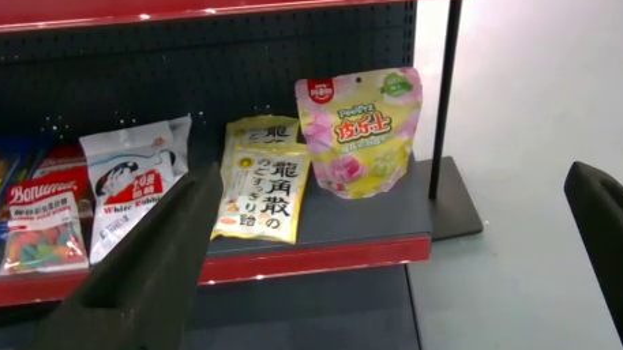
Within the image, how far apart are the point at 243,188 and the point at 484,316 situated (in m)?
0.712

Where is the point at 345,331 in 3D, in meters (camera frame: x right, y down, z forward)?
(0.079, 0.354, 0.988)

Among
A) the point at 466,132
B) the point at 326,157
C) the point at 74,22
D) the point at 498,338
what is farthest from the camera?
the point at 466,132

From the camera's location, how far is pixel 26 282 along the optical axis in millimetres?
693

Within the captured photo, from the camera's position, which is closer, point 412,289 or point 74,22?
point 74,22

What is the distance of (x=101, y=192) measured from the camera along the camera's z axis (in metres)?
0.724

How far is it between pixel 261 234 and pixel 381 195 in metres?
0.201

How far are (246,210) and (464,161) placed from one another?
2.944ft

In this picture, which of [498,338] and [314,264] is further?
[498,338]

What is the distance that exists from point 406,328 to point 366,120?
572mm

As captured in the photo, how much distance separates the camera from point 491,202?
126.6cm

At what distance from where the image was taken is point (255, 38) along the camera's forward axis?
2.464 feet

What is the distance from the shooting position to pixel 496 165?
1347 mm

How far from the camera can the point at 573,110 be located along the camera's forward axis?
56.98 inches

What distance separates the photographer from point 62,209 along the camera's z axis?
2.348 ft

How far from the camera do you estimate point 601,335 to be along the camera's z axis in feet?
3.251

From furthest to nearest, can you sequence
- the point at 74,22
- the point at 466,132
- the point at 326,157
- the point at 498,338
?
the point at 466,132 > the point at 498,338 > the point at 326,157 > the point at 74,22

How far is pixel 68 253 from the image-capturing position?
0.692 metres

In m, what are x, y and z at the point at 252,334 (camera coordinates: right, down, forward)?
(-0.128, 0.359, 1.005)

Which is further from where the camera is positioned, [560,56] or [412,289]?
[560,56]

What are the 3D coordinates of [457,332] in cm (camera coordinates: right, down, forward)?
(35.4, 38.4, 103.4)

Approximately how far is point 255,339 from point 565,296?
30.40 inches

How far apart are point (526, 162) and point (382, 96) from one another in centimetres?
94.0
